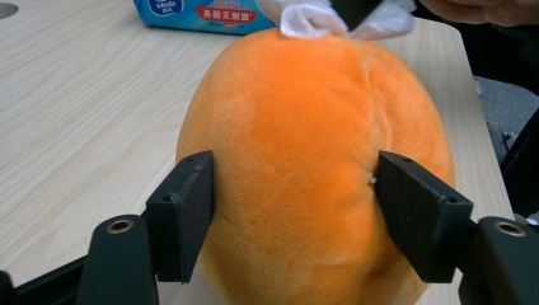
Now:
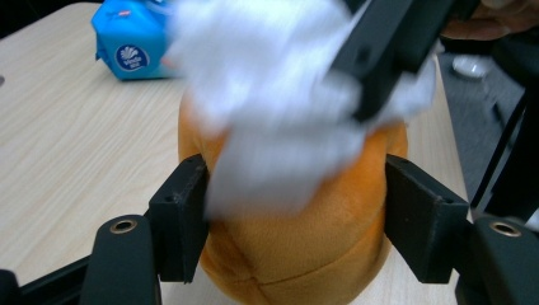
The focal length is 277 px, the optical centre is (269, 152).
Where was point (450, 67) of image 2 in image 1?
hidden
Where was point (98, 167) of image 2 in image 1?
[124, 102]
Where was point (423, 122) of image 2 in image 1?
[455, 103]
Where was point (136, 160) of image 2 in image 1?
[166, 101]
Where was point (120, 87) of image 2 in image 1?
[146, 32]
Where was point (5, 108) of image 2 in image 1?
[20, 35]
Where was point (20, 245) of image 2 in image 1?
[40, 165]
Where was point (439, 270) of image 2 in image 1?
on the gripper
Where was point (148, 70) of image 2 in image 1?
[179, 18]
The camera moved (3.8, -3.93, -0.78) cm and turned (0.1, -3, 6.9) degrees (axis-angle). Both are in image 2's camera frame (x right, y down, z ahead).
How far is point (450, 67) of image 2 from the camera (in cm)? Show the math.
Match in image 1: hidden, so can't triangulate
Estimated depth ≈ 138.5 cm
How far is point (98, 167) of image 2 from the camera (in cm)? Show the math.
Match in image 1: (124, 102)
Lens distortion: small
With the camera's turn undone = (124, 102) rotated by (-0.1, 3, -6.9) degrees = (137, 120)
Parallax in y = 120 − 167 = -47 px
Pixels from centre = 120 − 152 = -32 px
Depth = (focal length × move down − pixels from centre × move ahead) / parallax = (277 × (-3.93) − (-32) × (-0.78)) / (-47) = (-1088.61 − 24.96) / (-47) = -1113.57 / (-47) = 23.7 cm
